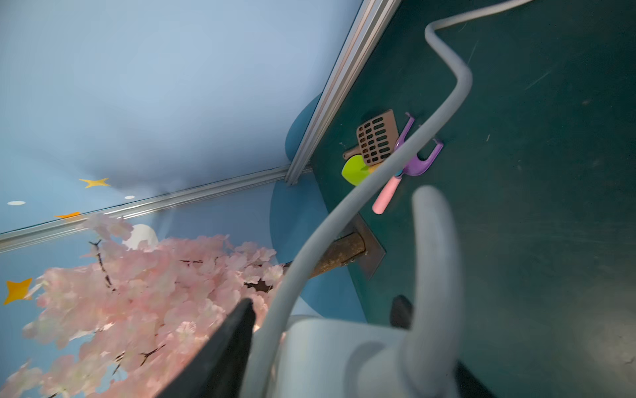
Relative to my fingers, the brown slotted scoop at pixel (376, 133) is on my right.
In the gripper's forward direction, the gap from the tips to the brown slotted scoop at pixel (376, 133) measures 36 cm.
